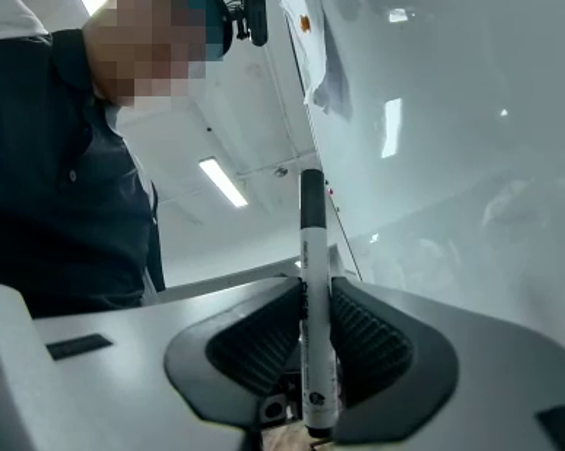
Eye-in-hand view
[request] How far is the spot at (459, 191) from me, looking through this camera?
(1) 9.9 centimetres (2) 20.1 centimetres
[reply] 1
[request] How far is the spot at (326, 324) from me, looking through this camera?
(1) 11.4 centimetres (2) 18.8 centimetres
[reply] 1
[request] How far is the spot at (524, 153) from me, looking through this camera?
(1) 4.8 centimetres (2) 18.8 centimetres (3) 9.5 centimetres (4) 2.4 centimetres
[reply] 1
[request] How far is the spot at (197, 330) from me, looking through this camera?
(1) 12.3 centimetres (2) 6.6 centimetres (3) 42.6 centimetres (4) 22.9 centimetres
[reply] 2
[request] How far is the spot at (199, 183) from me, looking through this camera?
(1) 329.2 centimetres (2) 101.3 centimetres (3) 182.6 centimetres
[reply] 1
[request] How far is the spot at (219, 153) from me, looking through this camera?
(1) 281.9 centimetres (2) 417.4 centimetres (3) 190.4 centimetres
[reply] 1
